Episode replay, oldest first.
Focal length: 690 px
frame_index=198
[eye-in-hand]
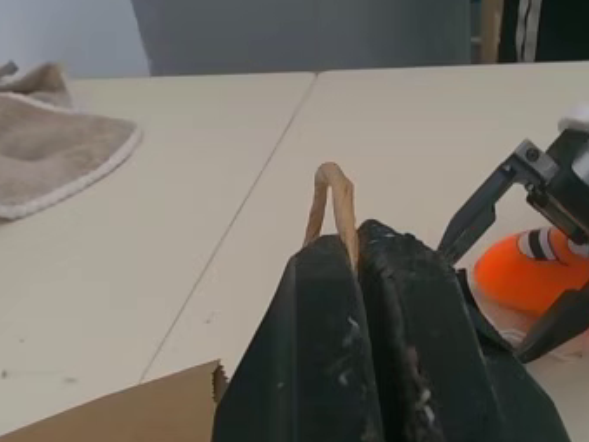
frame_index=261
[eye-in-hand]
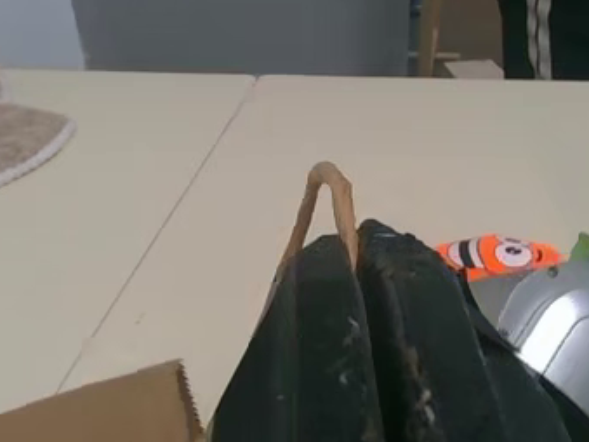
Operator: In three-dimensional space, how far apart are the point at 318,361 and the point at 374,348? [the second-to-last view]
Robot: 0.4 inches.
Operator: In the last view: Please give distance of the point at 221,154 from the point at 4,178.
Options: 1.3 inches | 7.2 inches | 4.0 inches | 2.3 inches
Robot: 7.2 inches
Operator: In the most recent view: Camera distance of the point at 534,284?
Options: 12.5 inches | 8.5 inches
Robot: 8.5 inches
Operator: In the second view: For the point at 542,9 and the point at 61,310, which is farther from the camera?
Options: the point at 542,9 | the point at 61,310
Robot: the point at 542,9
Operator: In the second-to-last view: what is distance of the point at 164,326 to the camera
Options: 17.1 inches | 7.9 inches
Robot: 17.1 inches
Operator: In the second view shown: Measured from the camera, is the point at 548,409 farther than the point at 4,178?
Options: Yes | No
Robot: No
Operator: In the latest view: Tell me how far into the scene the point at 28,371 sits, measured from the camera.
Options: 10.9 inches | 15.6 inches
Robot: 15.6 inches
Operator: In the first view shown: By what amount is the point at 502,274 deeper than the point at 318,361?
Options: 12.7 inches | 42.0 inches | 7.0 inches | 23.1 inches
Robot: 12.7 inches
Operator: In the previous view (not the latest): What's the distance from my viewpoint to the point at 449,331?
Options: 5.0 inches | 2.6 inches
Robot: 2.6 inches
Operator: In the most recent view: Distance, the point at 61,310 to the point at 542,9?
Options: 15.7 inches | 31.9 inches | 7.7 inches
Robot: 31.9 inches
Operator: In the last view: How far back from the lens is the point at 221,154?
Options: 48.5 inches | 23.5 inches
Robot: 23.5 inches
